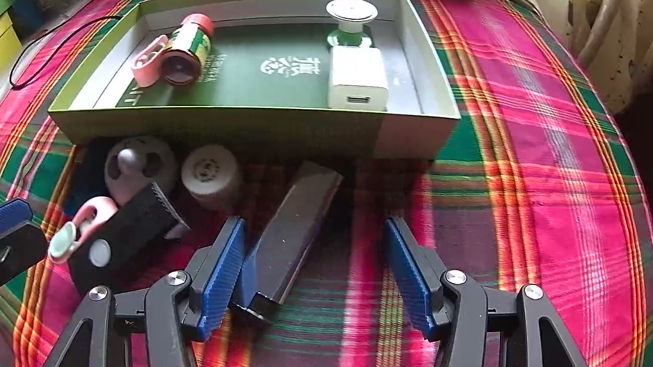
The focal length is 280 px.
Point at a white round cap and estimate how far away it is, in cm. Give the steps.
Pixel: (211, 176)
Edge pixels: (201, 206), (221, 145)
Apparent size = √((221 - 201)² + (206 - 145)²) = 64 px
Actual size ≈ 3.0 cm
Depth = focal length · actual size / apparent size = 280 · 3.0 / 64 = 13.1 cm
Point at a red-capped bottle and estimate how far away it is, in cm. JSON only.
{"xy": [188, 50], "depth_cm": 15.7}
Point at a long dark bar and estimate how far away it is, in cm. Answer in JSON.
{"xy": [289, 238], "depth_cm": 11.2}
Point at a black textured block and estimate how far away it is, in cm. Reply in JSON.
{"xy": [126, 242], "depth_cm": 9.5}
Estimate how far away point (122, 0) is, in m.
0.308
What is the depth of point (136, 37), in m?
0.213
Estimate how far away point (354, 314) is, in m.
0.103
